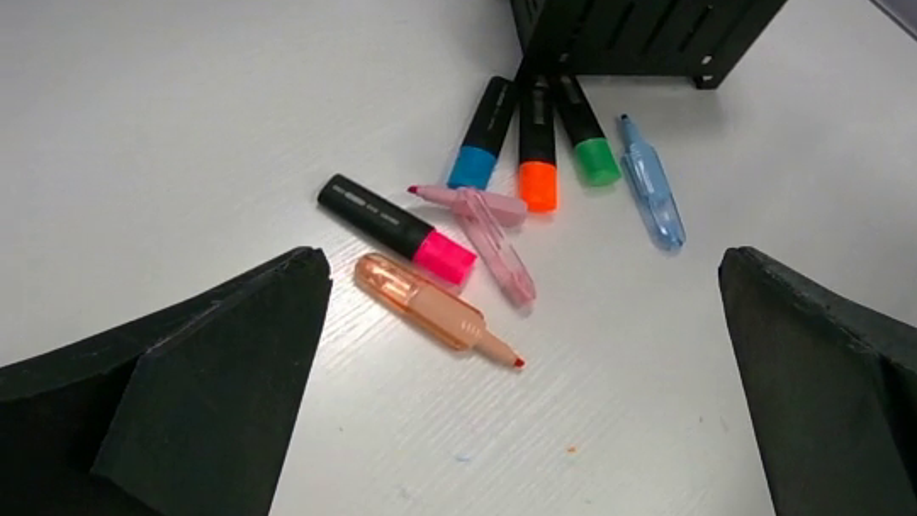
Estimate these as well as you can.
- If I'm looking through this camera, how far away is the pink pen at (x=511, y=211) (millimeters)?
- Roughly 438 mm.
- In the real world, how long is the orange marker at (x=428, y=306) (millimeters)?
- Roughly 117 mm.
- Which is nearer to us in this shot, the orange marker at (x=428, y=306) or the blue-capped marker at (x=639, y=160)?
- The orange marker.
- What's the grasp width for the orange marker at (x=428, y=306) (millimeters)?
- Roughly 27 mm.
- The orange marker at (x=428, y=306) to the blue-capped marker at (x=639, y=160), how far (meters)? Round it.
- Roughly 0.20 m.
